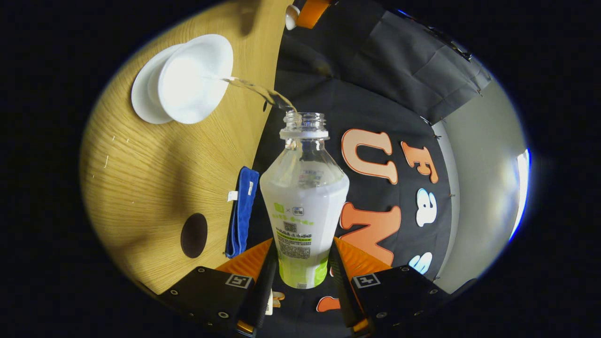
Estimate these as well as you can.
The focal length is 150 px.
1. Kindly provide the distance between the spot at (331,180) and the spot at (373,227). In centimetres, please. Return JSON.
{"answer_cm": 55.9}
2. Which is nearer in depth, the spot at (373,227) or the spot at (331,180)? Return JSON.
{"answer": "spot at (331,180)"}
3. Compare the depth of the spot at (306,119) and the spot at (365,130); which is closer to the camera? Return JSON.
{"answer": "spot at (306,119)"}
